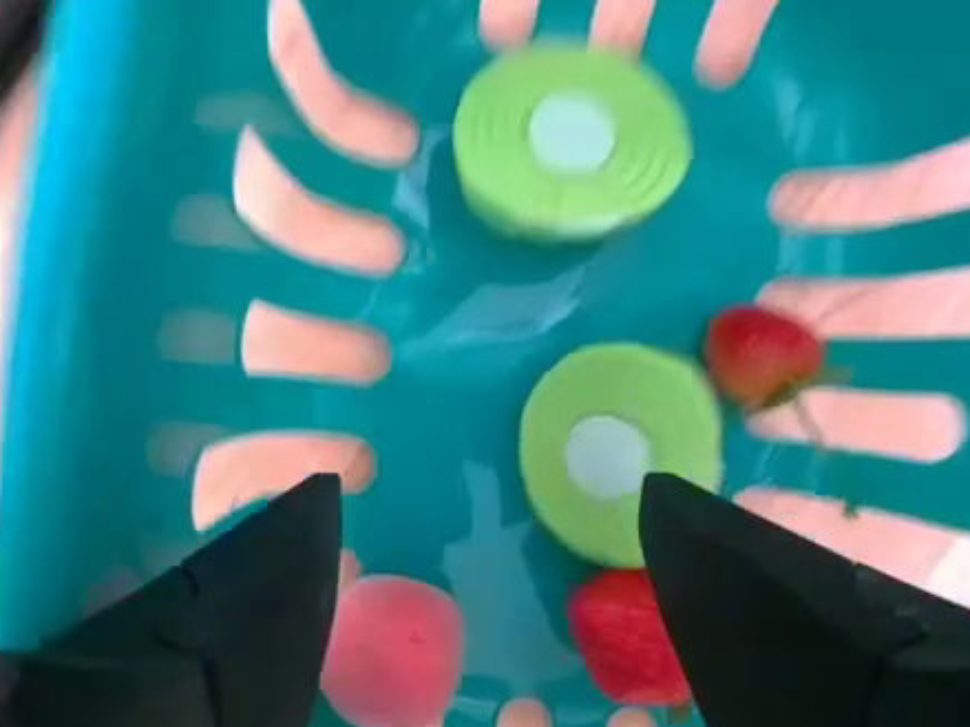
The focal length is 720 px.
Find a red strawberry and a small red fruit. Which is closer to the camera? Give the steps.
Red strawberry: at (615, 615), depth ≈ 14.1 cm
Small red fruit: at (763, 348), depth ≈ 16.2 cm
Comparison: 14.1 < 16.2
Answer: red strawberry
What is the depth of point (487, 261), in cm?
16.8
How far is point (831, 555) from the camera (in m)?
0.076
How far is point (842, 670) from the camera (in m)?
0.062
